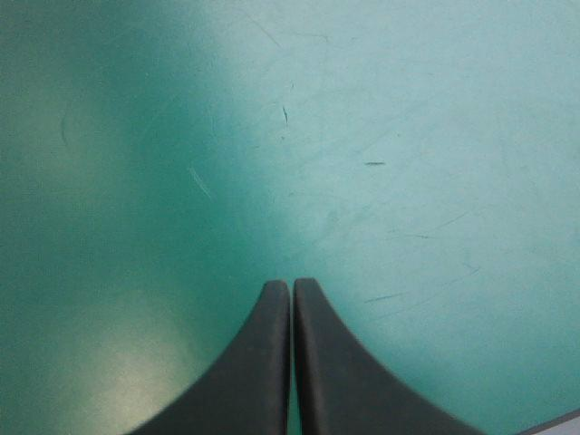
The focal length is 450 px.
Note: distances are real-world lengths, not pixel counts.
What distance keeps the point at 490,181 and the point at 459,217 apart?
0.022 meters

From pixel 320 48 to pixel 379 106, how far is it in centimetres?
4.3

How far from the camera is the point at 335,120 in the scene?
0.217 metres

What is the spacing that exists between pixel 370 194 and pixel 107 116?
0.138m

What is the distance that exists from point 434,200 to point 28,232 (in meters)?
0.195

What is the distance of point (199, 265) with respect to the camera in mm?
209

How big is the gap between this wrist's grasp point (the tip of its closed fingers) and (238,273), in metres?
0.089

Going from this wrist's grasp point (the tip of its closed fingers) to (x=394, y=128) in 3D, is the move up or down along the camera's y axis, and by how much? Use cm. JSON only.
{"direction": "up", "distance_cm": 6.3}

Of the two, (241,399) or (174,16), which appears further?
(174,16)

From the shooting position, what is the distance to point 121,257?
0.214m

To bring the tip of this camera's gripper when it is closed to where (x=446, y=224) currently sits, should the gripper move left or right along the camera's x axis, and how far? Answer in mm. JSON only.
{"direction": "right", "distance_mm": 70}

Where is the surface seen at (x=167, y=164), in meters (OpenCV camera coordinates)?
(-0.059, -0.015, 0.221)

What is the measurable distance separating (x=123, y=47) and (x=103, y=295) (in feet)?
0.420

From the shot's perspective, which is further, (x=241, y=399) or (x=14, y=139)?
(x=14, y=139)

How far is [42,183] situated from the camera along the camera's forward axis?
0.742ft

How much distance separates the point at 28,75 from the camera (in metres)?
0.240

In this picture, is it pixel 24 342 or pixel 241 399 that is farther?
pixel 24 342

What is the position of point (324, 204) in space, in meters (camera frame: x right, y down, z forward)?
(0.018, 0.004, 0.209)

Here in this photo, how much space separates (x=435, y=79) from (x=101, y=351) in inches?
7.89

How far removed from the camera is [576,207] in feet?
0.645

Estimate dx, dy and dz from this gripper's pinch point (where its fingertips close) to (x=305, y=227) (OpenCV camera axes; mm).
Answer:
(7, -16, 87)

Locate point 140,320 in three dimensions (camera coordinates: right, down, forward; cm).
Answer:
(-6.7, 5.7, 20.6)

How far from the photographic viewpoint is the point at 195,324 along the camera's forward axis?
203 mm

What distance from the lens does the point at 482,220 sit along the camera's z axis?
200 millimetres

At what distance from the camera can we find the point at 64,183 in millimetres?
225
